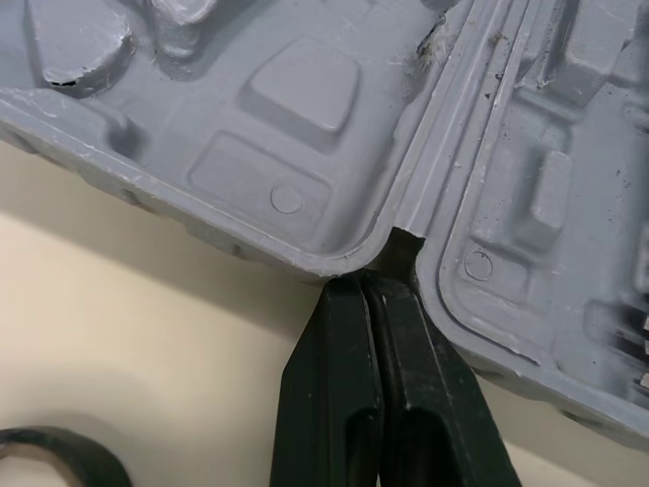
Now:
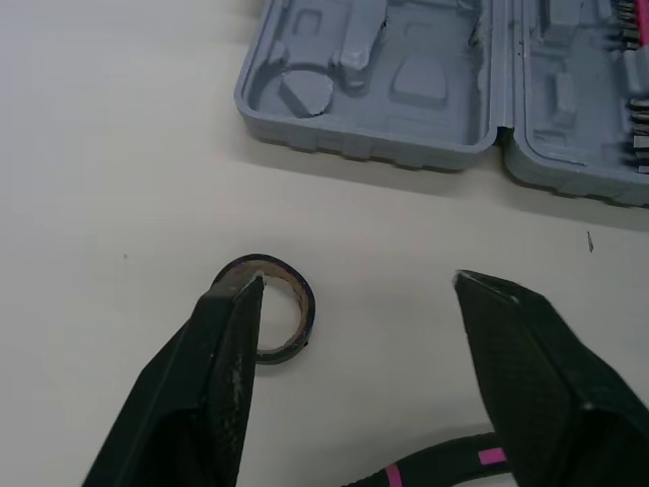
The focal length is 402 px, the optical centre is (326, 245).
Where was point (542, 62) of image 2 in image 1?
[533, 121]
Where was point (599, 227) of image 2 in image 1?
[538, 467]
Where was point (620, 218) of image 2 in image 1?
[581, 455]
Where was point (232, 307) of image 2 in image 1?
on the gripper
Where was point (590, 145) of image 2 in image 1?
[569, 298]
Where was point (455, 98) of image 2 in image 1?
[359, 139]
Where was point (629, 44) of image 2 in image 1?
out of view
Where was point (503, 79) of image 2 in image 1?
[444, 130]
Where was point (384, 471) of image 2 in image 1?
out of view
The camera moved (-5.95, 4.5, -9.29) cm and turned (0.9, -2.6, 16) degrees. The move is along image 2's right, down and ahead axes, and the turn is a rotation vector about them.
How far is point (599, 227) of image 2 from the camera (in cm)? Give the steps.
Same point in image 1: (538, 467)
Lens distortion: small
With the camera's turn undone = (538, 467) rotated by (-0.9, 2.6, -16) degrees = (620, 409)
Shift in y = 409 − 227 = 182 px
Pixels from centre = 409 − 245 = 164 px
Depth = (focal length × move down − pixels from centre × move ahead) ÷ shift = (402 × 4.5 − 164 × (-9.29)) ÷ 182 = (1809 − (-1523.56)) ÷ 182 = 3332.56 ÷ 182 = 18.3 cm
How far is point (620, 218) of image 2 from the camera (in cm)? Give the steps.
Same point in image 1: (581, 455)
Lens distortion: small
With the camera's turn undone = (581, 455) rotated by (-0.9, 2.6, -16) degrees = (661, 386)
Shift in y = 386 − 218 = 168 px
Pixels from centre = 386 − 245 = 141 px
Depth = (focal length × move down − pixels from centre × move ahead) ÷ shift = (402 × 4.5 − 141 × (-9.29)) ÷ 168 = (1809 − (-1309.89)) ÷ 168 = 3118.89 ÷ 168 = 18.6 cm
